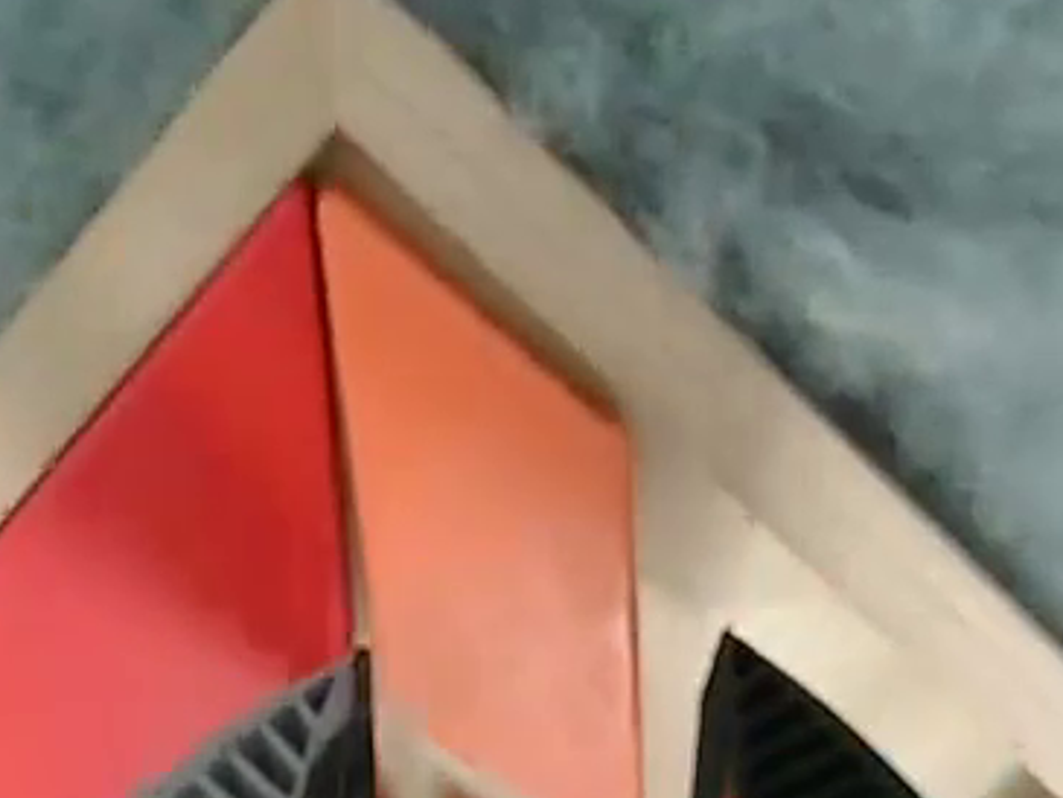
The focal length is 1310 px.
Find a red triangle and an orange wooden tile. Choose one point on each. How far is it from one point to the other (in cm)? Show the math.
Red triangle: at (161, 586), depth ≈ 12.6 cm
Orange wooden tile: at (493, 479), depth ≈ 12.4 cm
Difference in the image plane ≈ 3.3 cm
Depth difference = 12.6 - 12.4 = 0.2 cm
Straight-line distance = √(difference in the image plane² + depth difference²) = √(3.3² + 0.2²) = 3.3 cm
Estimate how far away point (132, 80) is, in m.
0.11
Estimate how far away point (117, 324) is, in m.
0.12
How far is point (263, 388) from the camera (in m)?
0.12
